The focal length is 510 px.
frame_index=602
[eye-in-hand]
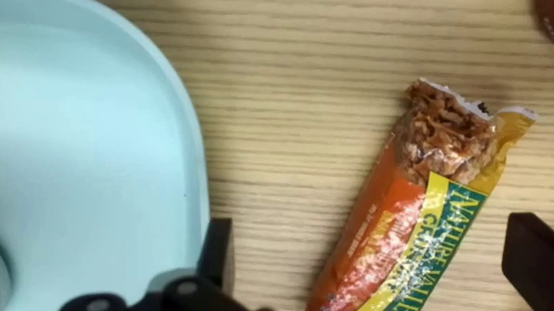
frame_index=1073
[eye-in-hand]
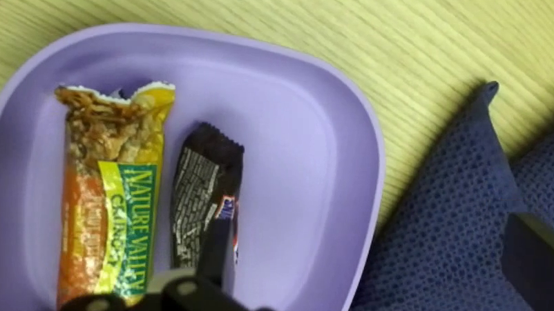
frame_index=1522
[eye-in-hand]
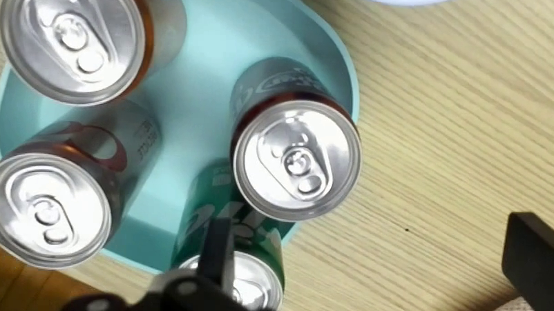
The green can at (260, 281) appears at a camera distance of 9 inches.
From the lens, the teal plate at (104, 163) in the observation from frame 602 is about 9 inches away.
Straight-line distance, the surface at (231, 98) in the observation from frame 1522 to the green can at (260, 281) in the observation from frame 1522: 5 inches.
